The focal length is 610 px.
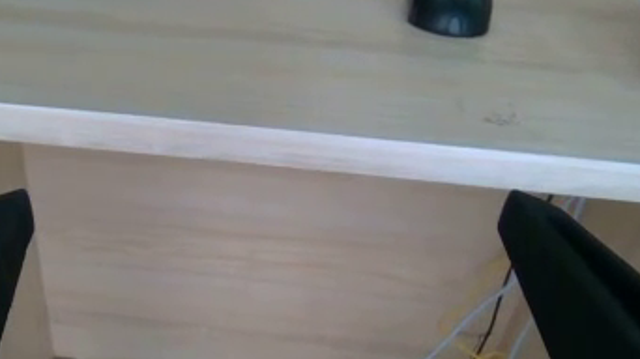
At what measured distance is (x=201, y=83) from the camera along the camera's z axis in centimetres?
25.4

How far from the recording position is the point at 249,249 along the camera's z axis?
0.829 m

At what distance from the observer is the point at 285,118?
0.234 meters

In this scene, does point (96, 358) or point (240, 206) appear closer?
point (240, 206)

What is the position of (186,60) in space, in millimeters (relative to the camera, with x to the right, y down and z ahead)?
(-62, -54, 277)

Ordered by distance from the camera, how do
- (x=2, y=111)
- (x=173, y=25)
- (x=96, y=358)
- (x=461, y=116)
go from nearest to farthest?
(x=2, y=111)
(x=461, y=116)
(x=173, y=25)
(x=96, y=358)

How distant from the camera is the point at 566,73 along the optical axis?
0.332 m

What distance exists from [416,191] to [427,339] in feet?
0.869

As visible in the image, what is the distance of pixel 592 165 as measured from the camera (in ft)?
0.784

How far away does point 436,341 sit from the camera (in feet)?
3.069

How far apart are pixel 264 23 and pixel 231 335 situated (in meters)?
0.671

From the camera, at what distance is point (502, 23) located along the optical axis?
398 mm

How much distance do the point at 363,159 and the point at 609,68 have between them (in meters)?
0.181

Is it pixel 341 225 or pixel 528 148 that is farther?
pixel 341 225

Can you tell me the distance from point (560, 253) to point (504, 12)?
33.1 cm

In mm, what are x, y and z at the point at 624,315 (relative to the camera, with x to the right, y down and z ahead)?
(47, 21, 102)

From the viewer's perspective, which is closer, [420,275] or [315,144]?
[315,144]

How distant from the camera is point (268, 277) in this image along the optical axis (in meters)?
0.857

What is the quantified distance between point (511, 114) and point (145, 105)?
0.499 ft

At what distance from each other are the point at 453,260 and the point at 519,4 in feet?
1.554

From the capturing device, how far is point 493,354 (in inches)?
35.60

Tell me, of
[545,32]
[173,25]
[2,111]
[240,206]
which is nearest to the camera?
[2,111]

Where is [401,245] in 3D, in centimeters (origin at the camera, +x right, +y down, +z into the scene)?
(10.4, 9.0, 83.6)
